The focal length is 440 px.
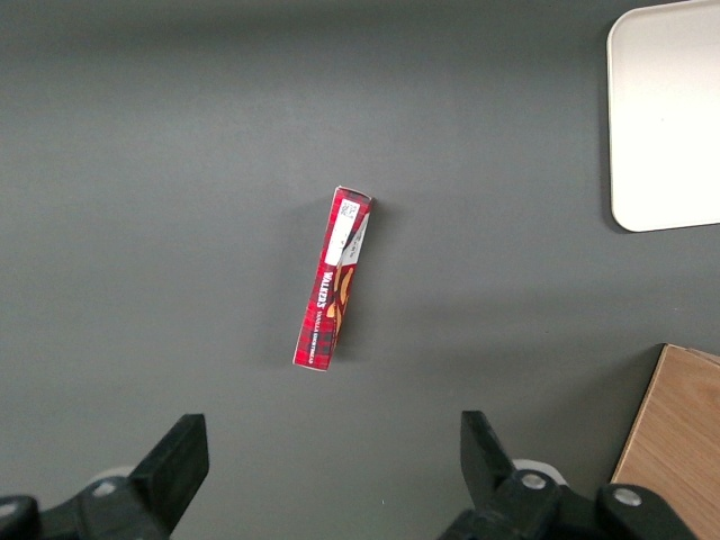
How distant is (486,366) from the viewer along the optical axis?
23.40 inches

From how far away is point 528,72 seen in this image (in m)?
0.537

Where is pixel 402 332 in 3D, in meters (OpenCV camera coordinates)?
(0.053, 0.077, 0.594)

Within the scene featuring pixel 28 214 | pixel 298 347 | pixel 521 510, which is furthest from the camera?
pixel 28 214

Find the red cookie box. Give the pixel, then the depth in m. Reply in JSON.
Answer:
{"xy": [333, 280], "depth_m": 0.501}

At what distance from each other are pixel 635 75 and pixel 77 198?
737 mm

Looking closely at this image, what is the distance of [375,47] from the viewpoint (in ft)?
1.776

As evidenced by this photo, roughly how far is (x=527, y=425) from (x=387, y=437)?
0.194 metres

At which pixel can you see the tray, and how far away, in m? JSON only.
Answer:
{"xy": [666, 113], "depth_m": 0.536}

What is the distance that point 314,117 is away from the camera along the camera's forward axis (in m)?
0.558

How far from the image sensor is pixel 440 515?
0.630 meters

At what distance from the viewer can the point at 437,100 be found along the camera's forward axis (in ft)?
1.796

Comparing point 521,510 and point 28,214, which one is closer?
point 521,510

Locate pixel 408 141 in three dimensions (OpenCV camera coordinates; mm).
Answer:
(58, -172, 557)

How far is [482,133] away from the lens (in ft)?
1.808

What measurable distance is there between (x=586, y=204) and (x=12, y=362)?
2.710 ft

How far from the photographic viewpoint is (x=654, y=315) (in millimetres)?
573

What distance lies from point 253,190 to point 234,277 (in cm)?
12.0

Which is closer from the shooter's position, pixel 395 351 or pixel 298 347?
pixel 298 347
